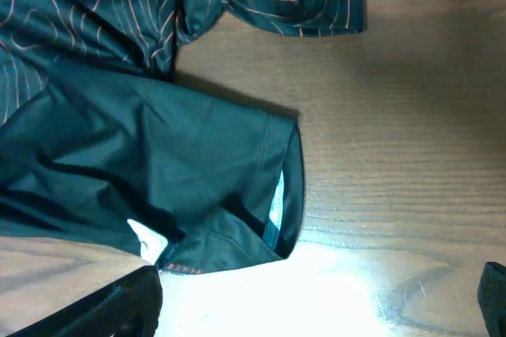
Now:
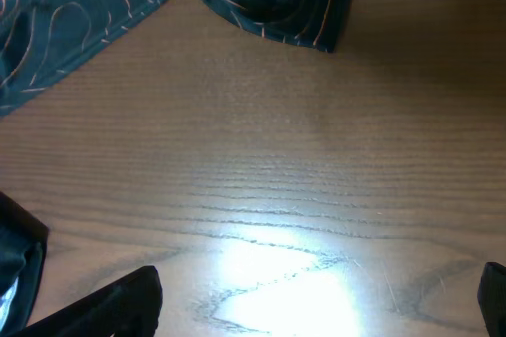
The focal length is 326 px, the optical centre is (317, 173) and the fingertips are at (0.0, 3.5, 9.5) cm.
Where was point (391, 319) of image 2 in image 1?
[378, 324]
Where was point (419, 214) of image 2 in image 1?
[399, 226]
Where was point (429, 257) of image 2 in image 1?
[409, 265]
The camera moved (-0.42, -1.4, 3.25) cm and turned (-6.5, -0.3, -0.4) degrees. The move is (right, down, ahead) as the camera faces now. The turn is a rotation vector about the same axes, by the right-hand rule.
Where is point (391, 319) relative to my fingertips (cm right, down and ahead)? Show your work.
In image 1: (378, 324)
Lens distortion: small
With the camera's turn undone = (378, 324) rotated by (6.5, 0.3, 0.4) degrees = (376, 282)
Disparity in y = 282 - 319 = -37 px
Pixels from centre = 282 - 173 = 109 px
Depth = (focal length * move down - pixels from centre * move ahead) / disparity = (326 * (-1.4) - 109 * 3.25) / (-37) = (-456.4 - 354.25) / (-37) = -810.65 / (-37) = 21.9 cm
Right of the camera = (x - centre x) * depth / focal length = (391 - 317) * 21.9 / 326 = 5.0 cm
Down from the camera = (y - centre y) * depth / focal length = (319 - 173) * 21.9 / 326 = 9.8 cm
From the fingertips = (right, down, depth) - fingertips = (5.0, 9.8, 21.9) - (0.0, 3.5, 9.5) = (5.0, 6.3, 12.4) cm
Between the fingers? no
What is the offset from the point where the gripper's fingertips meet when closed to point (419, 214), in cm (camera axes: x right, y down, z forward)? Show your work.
In image 1: (399, 226)
Lens distortion: small
With the camera's turn undone = (399, 226) rotated by (6.5, 0.3, 0.4) degrees = (400, 189)
Disparity in y = 189 - 214 = -25 px
Pixels from centre = 189 - 173 = 16 px
Depth = (focal length * move down - pixels from centre * move ahead) / disparity = (326 * (-1.4) - 16 * 3.25) / (-25) = (-456.4 - 52) / (-25) = -508.4 / (-25) = 20.3 cm
Right of the camera = (x - centre x) * depth / focal length = (419 - 317) * 20.3 / 326 = 6.4 cm
Down from the camera = (y - centre y) * depth / focal length = (214 - 173) * 20.3 / 326 = 2.6 cm
From the fingertips = (right, down, depth) - fingertips = (6.4, 2.6, 20.3) - (0.0, 3.5, 9.5) = (6.4, -0.9, 10.8) cm
Between the fingers? no
